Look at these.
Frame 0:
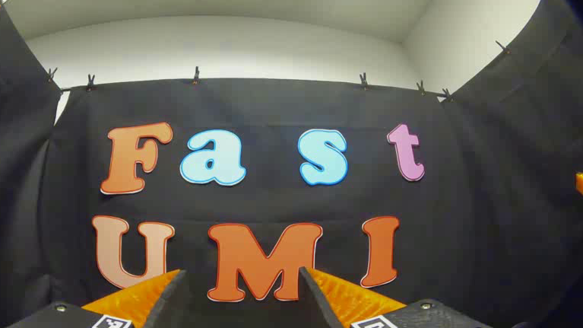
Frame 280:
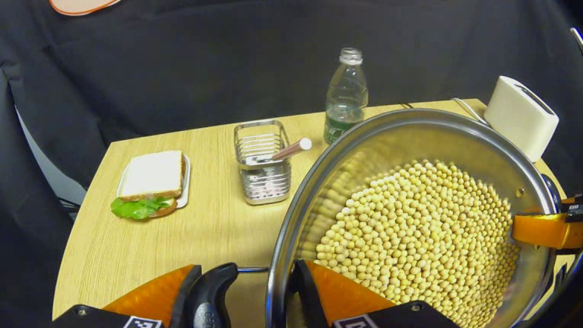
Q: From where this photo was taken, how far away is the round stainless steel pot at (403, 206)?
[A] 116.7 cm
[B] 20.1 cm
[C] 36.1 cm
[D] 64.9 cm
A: [B]
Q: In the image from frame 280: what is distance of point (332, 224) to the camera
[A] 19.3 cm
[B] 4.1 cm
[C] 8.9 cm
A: [A]
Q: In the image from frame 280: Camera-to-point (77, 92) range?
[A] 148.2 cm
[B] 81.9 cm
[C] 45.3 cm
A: [C]
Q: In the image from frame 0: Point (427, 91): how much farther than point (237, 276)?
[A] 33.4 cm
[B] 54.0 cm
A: [A]
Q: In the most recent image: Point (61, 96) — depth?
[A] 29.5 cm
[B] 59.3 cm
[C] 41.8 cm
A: [C]
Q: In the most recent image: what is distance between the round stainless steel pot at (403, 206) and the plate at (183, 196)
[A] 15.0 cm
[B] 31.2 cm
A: [B]
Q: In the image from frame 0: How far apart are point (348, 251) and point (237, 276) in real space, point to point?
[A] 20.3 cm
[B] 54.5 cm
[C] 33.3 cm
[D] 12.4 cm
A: [C]
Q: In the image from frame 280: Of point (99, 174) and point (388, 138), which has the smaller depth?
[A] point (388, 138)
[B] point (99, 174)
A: [A]
